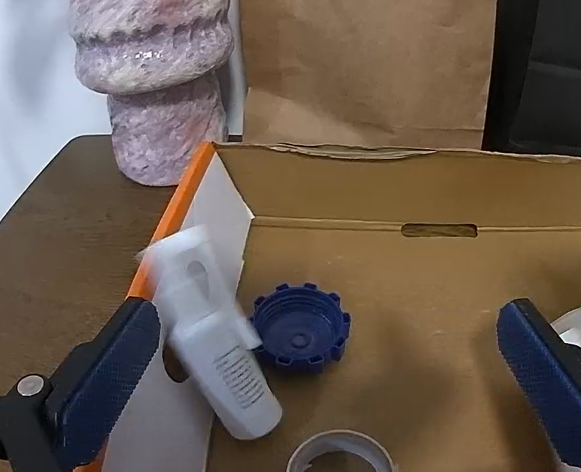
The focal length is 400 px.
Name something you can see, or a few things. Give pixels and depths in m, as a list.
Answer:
- open cardboard box [428, 187]: 0.256 m
- pink vase [148, 30]: 0.226 m
- white spray bottle [213, 343]: 0.158 m
- blue cap [301, 333]: 0.204 m
- brown paper bag [363, 11]: 0.253 m

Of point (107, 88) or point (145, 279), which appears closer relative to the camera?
point (145, 279)

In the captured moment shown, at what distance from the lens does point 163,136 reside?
0.297 m

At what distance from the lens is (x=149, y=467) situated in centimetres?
13.0

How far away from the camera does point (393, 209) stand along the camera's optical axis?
273mm

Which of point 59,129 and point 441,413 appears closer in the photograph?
point 441,413

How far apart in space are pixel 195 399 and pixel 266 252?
0.392 ft

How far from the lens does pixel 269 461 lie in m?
0.168

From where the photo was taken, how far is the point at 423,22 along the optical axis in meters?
0.247

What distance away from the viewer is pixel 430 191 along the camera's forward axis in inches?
10.19

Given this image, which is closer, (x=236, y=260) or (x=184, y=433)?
(x=184, y=433)

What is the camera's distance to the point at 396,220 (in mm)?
279

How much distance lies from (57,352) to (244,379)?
13.6 cm

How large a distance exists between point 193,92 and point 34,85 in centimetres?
26.8

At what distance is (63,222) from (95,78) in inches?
4.90

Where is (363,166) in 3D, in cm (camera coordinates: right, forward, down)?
(4.7, 25.1, -4.4)

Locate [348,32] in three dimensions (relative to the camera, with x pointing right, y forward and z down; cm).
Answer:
(4.1, 26.4, -14.8)

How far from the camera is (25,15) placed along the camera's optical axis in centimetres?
33.2
